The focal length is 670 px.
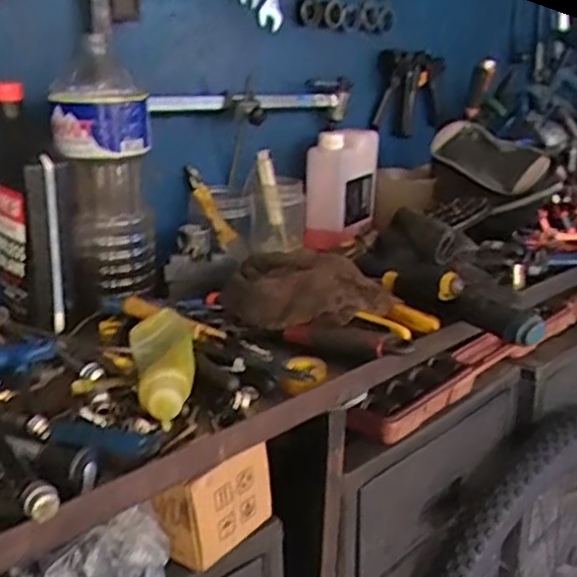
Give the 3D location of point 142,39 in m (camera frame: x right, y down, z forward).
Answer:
(-0.181, -0.307, 0.822)

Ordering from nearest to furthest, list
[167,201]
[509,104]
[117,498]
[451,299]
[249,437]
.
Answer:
[117,498] < [249,437] < [451,299] < [167,201] < [509,104]

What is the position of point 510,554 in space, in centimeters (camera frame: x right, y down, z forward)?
(29.9, 35.9, 89.9)

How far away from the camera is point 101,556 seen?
47.1 cm

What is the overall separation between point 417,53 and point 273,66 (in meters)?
0.33

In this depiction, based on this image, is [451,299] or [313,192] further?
[313,192]

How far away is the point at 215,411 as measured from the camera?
548 mm

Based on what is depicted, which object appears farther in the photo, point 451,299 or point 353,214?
point 353,214

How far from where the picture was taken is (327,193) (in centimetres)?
99.6

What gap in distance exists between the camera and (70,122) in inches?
26.53

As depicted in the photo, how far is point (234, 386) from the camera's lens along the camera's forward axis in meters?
0.56

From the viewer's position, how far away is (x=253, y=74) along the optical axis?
0.91 m

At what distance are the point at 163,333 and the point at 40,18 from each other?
0.38 m

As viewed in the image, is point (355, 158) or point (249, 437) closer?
point (249, 437)

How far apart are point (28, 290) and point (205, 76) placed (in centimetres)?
37.1

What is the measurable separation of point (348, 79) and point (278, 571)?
0.72 meters

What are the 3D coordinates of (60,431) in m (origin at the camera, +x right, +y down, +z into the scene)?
(-0.175, 0.109, 0.507)

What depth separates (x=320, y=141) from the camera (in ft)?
3.15

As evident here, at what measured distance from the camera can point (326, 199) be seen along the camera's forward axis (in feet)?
3.29

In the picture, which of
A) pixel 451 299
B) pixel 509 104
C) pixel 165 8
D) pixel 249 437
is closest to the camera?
pixel 249 437

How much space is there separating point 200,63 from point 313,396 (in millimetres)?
512

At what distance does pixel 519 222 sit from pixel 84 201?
69.0 centimetres

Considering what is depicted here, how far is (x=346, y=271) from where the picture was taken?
0.71 meters
